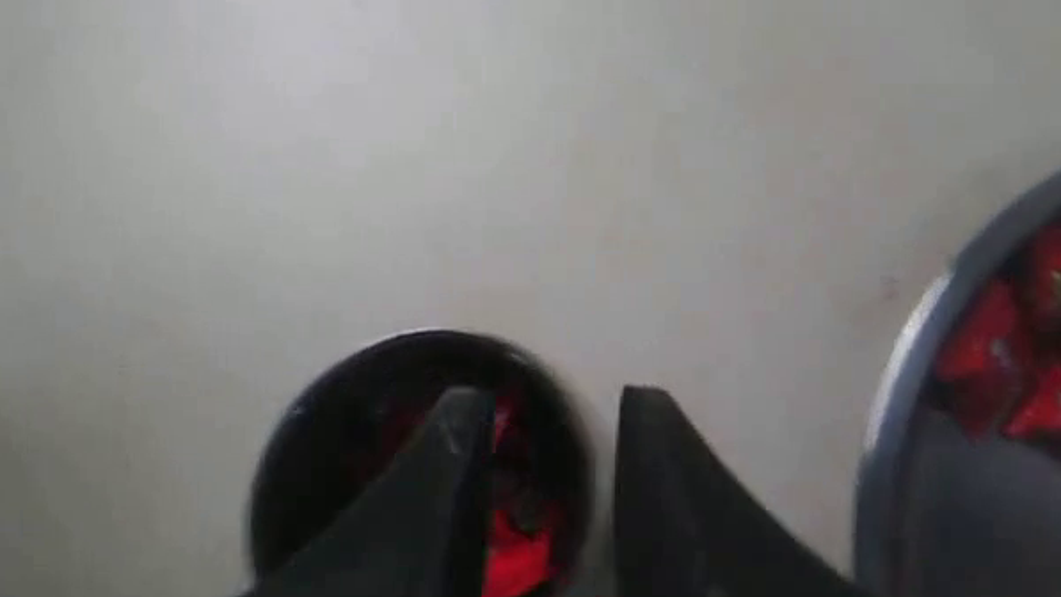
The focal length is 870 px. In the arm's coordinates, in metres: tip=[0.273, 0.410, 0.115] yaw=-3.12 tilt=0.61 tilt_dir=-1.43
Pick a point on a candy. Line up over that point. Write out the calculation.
Candy: at (518, 560)
Spot straight below the gripper: (578, 447)
Offset right in the image ≈ -0.012 m
Offset up in the image ≈ -0.023 m
Image right, in the arm's axes = (cos(yaw), sin(yaw)) = (cos(-3.12), sin(-3.12)) = (-1.000, -0.022)
Image up, in the arm's axes = (-sin(yaw), cos(yaw)) = (0.022, -1.000)
Move = offset right * image right + offset up * image up = -0.012 * (-1.000, -0.022) + (-0.023) * (0.022, -1.000) = (0.011, 0.023) m
New position = tip + move = (0.273, 0.410) + (0.011, 0.023) = (0.284, 0.433) m
Distance to move = sqrt(0.011^2 + 0.023^2) = 0.025 m
Already lined up (within 0.02 m)? 0.025 >= 0.02, so no
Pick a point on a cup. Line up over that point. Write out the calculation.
Cup: at (285, 450)
Spot straight below the gripper: (578, 447)
Offset right in the image ≈ -0.056 m
Offset up in the image ≈ -0.001 m
Image right, in the arm's axes = (cos(yaw), sin(yaw)) = (cos(-3.12), sin(-3.12)) = (-1.000, -0.022)
Image up, in the arm's axes = (-sin(yaw), cos(yaw)) = (0.022, -1.000)
Move = offset right * image right + offset up * image up = -0.056 * (-1.000, -0.022) + (-0.001) * (0.022, -1.000) = (0.056, 0.002) m
New position = tip + move = (0.273, 0.410) + (0.056, 0.002) = (0.329, 0.412) m
Distance to move = sqrt(0.056^2 + 0.002^2) = 0.056 m
Already lined up (within 0.02 m)? 0.056 >= 0.02, so no
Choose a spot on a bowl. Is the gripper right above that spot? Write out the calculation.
Bowl: at (887, 416)
Spot straight below the gripper: (578, 447)
Offset right in the image ≈ 0.072 m
Offset up in the image ≈ 0.008 m
Image right, in the arm's axes = (cos(yaw), sin(yaw)) = (cos(-3.12), sin(-3.12)) = (-1.000, -0.022)
Image up, in the arm's axes = (-sin(yaw), cos(yaw)) = (0.022, -1.000)
Move = offset right * image right + offset up * image up = 0.072 * (-1.000, -0.022) + 0.008 * (0.022, -1.000) = (-0.072, -0.010) m
New position = tip + move = (0.273, 0.410) + (-0.072, -0.010) = (0.201, 0.400) m
Distance to move = sqrt((-0.072)^2 + (-0.010)^2) = 0.073 m
Lined up (within 0.02 m)? 0.073 >= 0.02, so no
